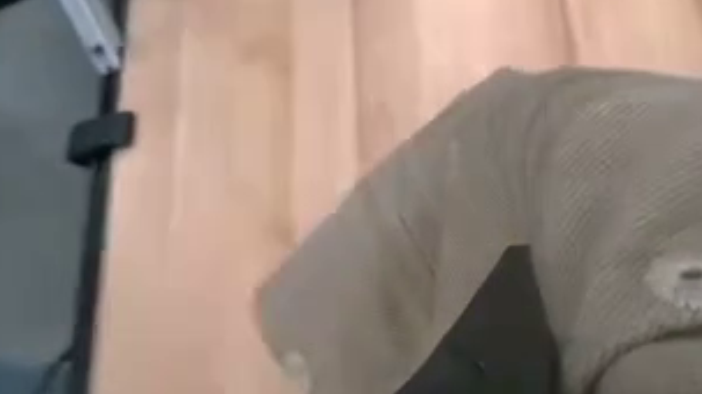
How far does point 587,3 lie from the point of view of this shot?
about 40.1 cm
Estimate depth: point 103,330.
about 51.4 cm
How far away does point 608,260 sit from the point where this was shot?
about 8.9 cm
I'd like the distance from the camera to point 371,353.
about 13.9 cm
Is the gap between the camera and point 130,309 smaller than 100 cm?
yep
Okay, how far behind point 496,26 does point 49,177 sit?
about 15.6 cm
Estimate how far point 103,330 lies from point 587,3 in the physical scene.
about 36.2 cm
